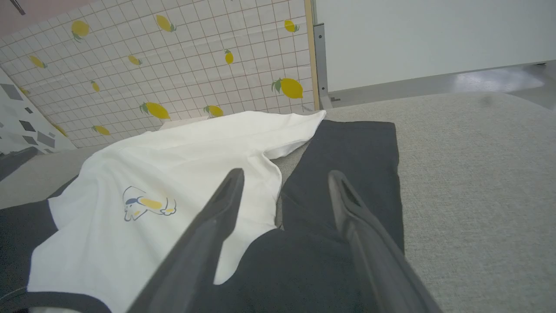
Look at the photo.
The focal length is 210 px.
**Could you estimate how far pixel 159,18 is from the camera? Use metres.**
0.663 m

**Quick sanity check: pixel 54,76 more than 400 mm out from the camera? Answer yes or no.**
Yes

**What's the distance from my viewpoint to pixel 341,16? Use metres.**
0.765 m

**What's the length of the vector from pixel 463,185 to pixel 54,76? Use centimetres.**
126.4 cm

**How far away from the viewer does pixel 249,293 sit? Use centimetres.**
15.8 cm

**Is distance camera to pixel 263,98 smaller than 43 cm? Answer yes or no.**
No

